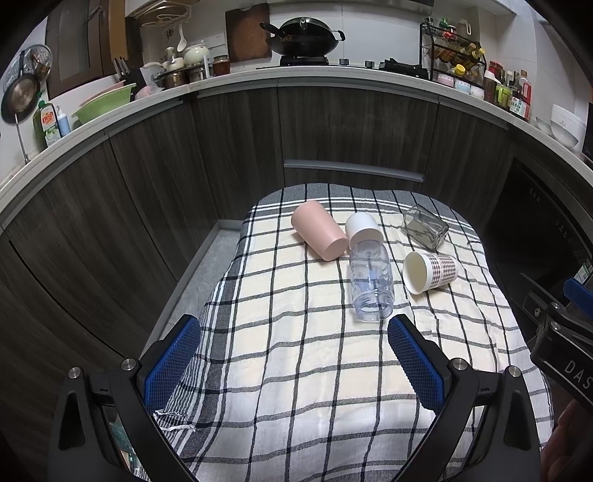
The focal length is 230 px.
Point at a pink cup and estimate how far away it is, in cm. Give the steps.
Pixel: (311, 221)
Edges: (298, 206), (340, 255)
Span in pixels = sqrt((340 - 298)^2 + (255 - 206)^2) = 65 px
Physical span: about 12.1 cm
Distance = focal length * physical span / span in pixels = 230 * 12.1 / 65 = 42.8 cm
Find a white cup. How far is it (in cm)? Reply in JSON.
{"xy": [427, 271], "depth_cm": 31.5}
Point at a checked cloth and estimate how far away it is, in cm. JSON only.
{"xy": [291, 389], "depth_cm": 25.9}
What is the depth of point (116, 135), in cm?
44.4
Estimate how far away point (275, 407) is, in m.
0.24
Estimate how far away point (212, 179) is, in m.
1.02
